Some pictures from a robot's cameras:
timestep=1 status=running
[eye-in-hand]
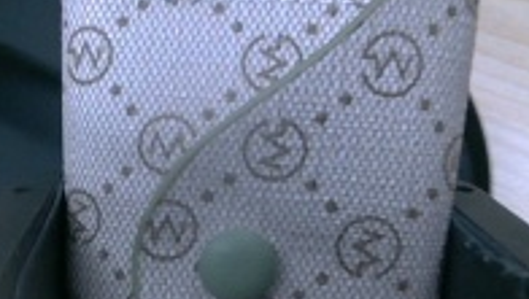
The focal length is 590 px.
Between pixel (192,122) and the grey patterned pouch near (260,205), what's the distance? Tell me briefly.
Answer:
I'd say 1.4 centimeters.
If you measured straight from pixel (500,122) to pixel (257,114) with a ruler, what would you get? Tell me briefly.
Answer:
Approximately 14.6 centimeters.
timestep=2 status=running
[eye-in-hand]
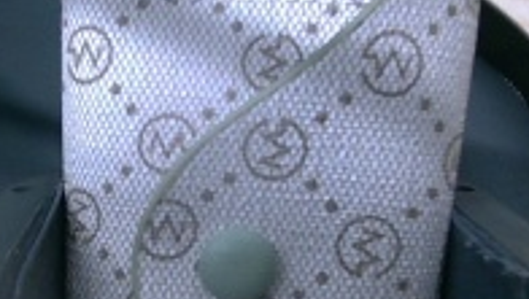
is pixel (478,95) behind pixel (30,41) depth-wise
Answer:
nope
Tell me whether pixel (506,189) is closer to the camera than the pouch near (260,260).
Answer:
nope
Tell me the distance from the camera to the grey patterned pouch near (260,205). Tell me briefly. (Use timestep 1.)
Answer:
Around 7.6 centimeters.
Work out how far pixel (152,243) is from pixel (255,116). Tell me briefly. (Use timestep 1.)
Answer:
Around 2.1 centimeters, point to point.
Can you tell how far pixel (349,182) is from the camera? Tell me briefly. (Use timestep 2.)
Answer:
7.7 centimeters or so.
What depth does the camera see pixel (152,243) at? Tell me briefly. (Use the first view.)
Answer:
Close to 7.6 centimeters.
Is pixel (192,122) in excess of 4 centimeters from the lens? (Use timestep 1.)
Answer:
yep
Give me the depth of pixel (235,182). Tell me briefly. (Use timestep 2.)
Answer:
7.7 centimeters from the camera.
